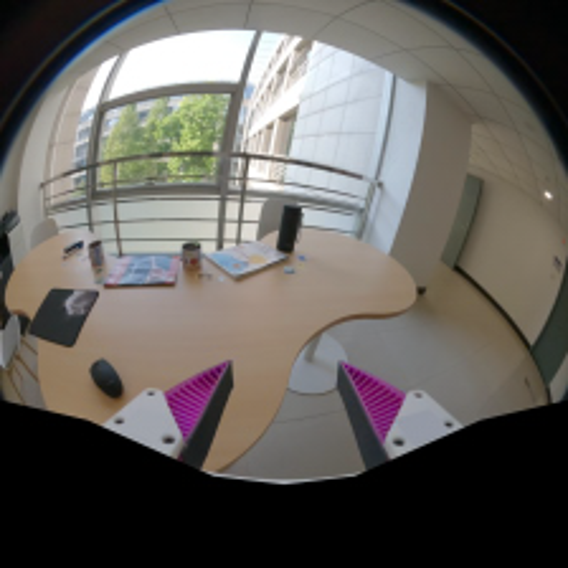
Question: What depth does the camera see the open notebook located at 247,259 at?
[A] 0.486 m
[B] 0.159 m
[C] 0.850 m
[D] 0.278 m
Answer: [C] 0.850 m

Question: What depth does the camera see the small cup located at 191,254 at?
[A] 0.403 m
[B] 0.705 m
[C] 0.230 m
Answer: [B] 0.705 m

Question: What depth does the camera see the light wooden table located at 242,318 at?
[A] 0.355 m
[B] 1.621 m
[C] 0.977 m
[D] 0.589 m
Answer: [D] 0.589 m

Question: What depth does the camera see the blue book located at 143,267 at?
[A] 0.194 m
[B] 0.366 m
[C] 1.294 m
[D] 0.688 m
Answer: [D] 0.688 m

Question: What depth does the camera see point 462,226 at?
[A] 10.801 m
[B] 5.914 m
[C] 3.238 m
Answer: [C] 3.238 m

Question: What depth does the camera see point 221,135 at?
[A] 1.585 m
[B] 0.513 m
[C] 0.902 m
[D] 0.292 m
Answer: [A] 1.585 m

